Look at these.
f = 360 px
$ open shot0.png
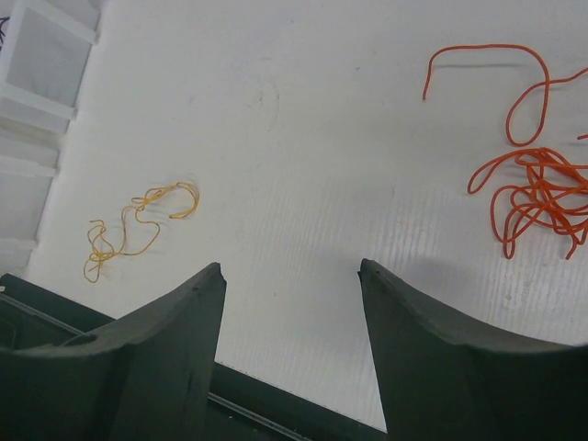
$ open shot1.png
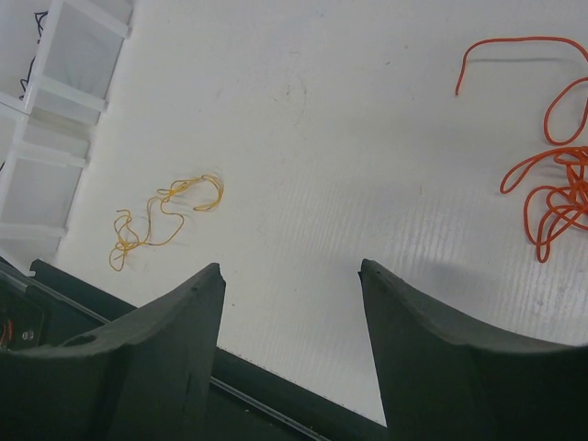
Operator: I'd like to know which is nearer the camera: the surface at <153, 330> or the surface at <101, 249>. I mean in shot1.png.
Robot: the surface at <153, 330>
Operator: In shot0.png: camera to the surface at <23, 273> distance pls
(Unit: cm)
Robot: about 42.8 cm
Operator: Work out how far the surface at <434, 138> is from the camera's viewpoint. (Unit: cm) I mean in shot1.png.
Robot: about 25.0 cm
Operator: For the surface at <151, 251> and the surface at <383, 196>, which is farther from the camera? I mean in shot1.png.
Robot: the surface at <151, 251>
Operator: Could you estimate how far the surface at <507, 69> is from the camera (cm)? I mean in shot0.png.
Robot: about 23.4 cm
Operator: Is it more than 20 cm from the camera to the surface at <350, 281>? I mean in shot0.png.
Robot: yes
